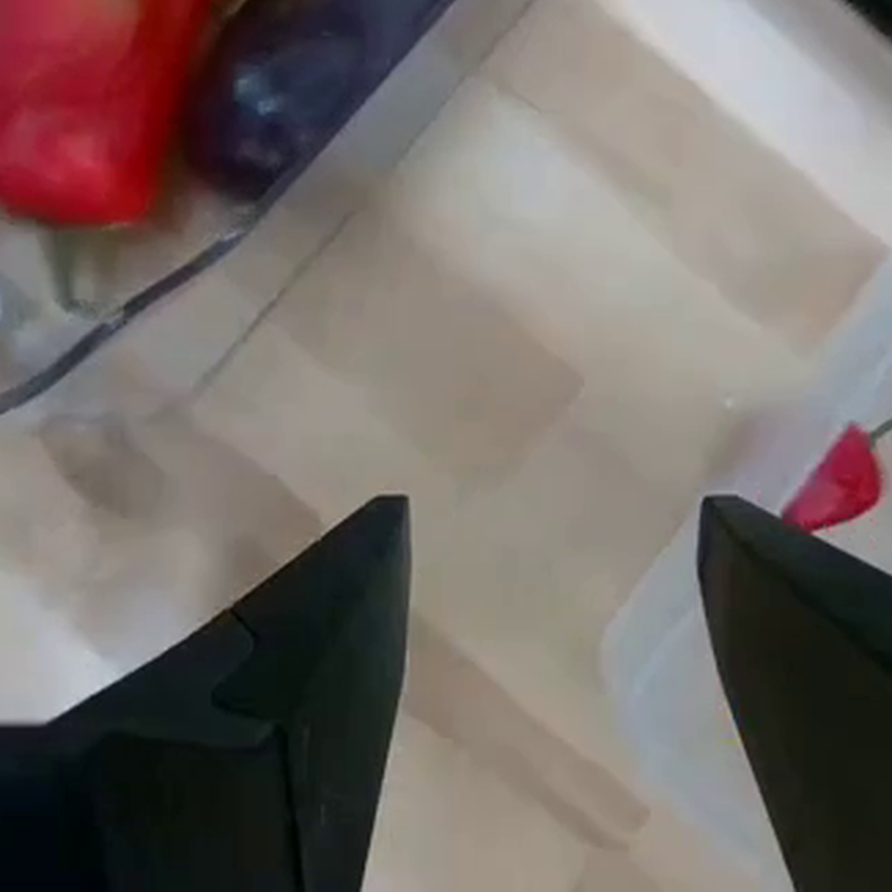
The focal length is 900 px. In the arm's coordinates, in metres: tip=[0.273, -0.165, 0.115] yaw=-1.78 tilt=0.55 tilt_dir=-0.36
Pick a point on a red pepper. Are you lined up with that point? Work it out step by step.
Red pepper: at (97, 9)
Going straight down, the gripper lands at: (490, 546)
Error right in the image ≈ -0.089 m
Error up in the image ≈ 0.111 m
Image right, in the arm's axes = (cos(yaw), sin(yaw)) = (cos(-1.78), sin(-1.78)) = (-0.208, -0.978)
Image up, in the arm's axes = (-sin(yaw), cos(yaw)) = (0.978, -0.208)
Move = error right × image right + error up × image up = -0.089 × (-0.208, -0.978) + 0.111 × (0.978, -0.208) = (0.127, 0.064) m
Goal = tip + move = (0.273, -0.165) + (0.127, 0.064) = (0.400, -0.101) m
Length of the move = √(0.127² + 0.064²) = 0.142 m
Lined up (within 0.02 m)? 0.142 ≥ 0.02, so no
